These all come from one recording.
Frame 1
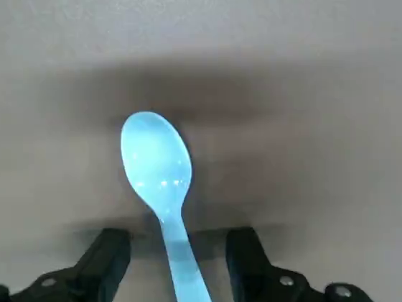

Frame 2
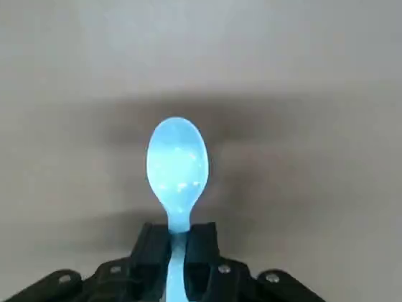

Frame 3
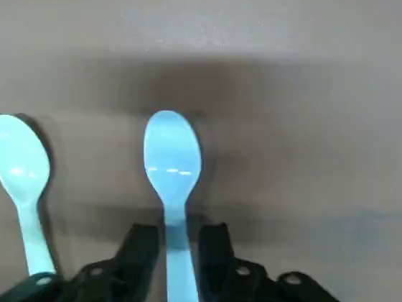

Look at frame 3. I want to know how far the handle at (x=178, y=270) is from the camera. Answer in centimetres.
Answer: Approximately 18cm.
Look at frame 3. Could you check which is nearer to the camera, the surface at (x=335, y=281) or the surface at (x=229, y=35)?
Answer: The surface at (x=229, y=35).
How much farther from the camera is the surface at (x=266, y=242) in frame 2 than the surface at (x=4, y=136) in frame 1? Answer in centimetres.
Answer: 6cm.
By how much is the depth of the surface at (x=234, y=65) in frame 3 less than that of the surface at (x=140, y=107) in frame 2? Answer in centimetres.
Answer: 2cm.
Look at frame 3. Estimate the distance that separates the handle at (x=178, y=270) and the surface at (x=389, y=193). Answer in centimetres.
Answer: Approximately 14cm.
